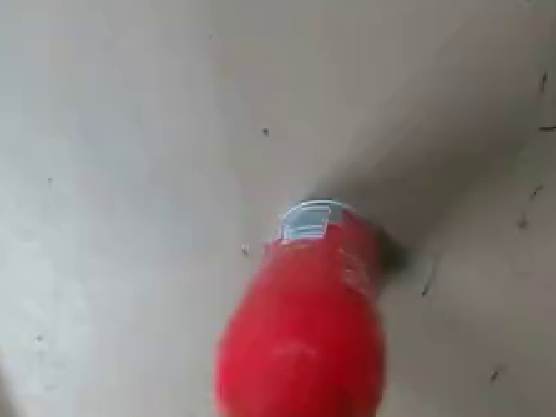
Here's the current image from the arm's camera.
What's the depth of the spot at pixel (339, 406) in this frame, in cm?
15.3

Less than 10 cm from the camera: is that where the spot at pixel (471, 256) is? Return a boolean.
false

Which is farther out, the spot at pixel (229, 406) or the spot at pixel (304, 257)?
spot at pixel (304, 257)

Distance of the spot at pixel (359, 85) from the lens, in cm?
27.1

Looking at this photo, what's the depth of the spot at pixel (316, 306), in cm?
18.1

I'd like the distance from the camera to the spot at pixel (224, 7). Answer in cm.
27.0

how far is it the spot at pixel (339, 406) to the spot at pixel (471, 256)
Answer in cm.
15.2

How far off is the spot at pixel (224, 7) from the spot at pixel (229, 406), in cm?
17.3

